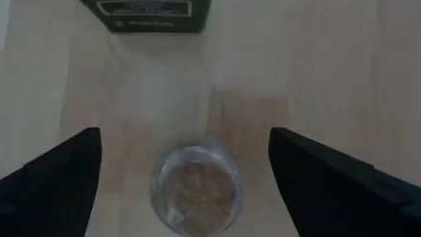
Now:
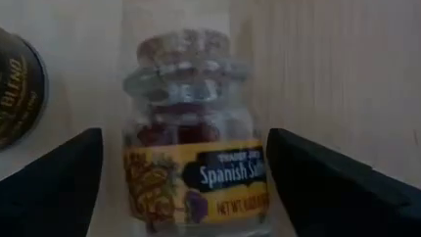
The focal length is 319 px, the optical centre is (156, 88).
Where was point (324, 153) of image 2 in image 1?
on the gripper
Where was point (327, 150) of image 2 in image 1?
on the gripper
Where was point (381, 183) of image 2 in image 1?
on the gripper
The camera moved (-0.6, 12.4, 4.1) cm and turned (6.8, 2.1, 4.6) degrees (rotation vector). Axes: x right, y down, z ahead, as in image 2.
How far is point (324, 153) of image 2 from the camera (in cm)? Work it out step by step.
In image 1: it moves with the camera, so can't triangulate
Depth ≈ 8.5 cm
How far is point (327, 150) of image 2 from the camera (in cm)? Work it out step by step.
In image 1: it moves with the camera, so can't triangulate
Depth ≈ 8.7 cm
